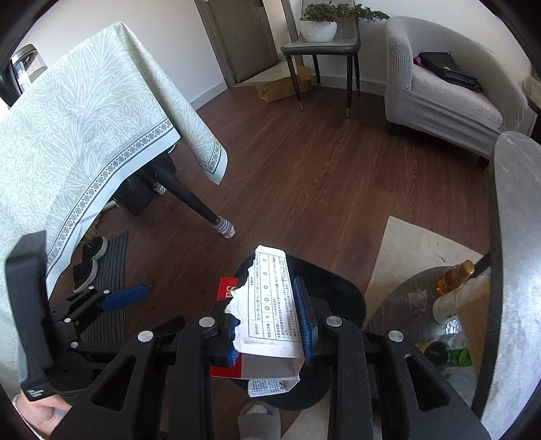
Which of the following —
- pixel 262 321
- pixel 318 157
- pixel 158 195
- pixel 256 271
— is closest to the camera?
pixel 262 321

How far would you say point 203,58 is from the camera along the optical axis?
53.79 inches

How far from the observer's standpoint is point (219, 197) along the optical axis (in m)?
0.860

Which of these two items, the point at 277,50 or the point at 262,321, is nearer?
the point at 262,321

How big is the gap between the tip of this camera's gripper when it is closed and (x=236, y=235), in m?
0.616

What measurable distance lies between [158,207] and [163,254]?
0.994 ft

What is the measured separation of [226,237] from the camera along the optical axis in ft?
2.414

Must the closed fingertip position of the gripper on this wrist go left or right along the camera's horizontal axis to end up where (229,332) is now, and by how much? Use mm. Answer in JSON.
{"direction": "left", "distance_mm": 17}

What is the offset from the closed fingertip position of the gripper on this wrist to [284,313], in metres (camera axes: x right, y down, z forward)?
(0.006, 0.004, -0.036)

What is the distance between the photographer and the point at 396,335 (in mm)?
62

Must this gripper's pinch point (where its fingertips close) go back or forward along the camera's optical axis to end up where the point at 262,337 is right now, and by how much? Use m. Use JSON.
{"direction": "back", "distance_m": 0.049}

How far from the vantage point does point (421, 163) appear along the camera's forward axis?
28.37 inches

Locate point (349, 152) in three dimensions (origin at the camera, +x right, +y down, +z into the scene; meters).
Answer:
(0.356, -0.342, 0.843)

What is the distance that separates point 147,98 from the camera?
25.2 cm

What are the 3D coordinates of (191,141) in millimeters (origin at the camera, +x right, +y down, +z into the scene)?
(-156, -174, 369)

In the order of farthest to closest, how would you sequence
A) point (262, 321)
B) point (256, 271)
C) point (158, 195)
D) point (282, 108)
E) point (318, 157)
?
point (282, 108)
point (158, 195)
point (318, 157)
point (256, 271)
point (262, 321)

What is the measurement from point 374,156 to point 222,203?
69.2 centimetres

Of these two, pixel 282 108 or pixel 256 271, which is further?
pixel 282 108

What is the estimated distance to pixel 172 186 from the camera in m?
0.495

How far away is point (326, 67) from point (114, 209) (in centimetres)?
177.4

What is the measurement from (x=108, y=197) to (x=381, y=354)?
16.50 inches

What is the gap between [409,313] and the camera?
0.352m

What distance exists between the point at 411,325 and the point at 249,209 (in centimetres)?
65.7

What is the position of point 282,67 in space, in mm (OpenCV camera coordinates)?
(140, -1853, 1863)

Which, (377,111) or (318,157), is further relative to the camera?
(377,111)

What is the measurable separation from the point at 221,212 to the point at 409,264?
0.705 m

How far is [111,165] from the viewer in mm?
277
